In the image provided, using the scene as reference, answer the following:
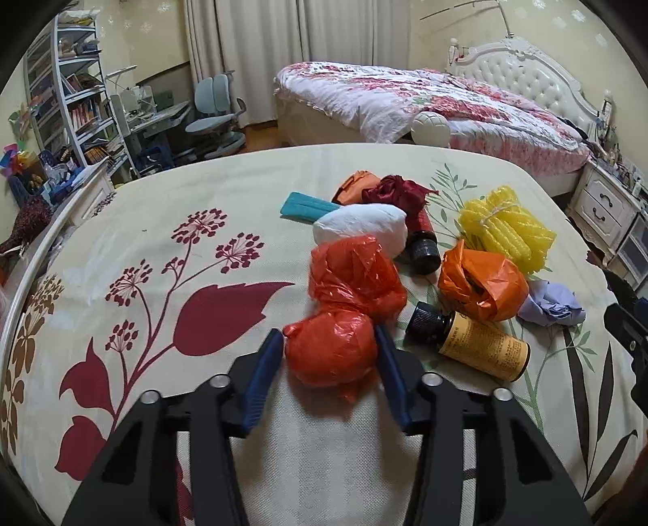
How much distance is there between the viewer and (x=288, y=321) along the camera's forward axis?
0.143 m

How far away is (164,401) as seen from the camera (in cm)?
6.3

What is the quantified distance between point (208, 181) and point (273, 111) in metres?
2.668

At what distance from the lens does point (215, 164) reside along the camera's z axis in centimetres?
31.4

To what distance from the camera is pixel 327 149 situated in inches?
12.07

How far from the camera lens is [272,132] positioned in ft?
7.509

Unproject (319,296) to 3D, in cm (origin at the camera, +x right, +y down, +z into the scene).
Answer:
(-0.3, 1.2, 12.0)

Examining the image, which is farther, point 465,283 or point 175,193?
point 175,193

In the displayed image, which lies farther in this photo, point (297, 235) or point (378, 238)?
point (297, 235)

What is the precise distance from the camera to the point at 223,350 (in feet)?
0.434

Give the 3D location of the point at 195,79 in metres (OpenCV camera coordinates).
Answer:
(-1.300, -1.939, 1.665)

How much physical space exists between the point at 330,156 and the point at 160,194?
0.238 m

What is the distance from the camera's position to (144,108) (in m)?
1.467

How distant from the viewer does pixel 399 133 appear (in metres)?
0.515

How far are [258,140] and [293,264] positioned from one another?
2.464m

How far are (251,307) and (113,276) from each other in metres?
0.166

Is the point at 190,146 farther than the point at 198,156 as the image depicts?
Yes

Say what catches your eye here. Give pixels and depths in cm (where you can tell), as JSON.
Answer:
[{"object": "red plastic bag", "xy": [348, 308], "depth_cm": 11.4}, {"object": "teal strip", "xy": [308, 206], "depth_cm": 20.3}, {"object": "orange bag", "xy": [482, 283], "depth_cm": 10.2}, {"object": "black cap", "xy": [422, 243], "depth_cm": 15.2}, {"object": "yellow-labelled bottle", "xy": [478, 348], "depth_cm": 10.3}, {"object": "white wad", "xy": [361, 229]}]
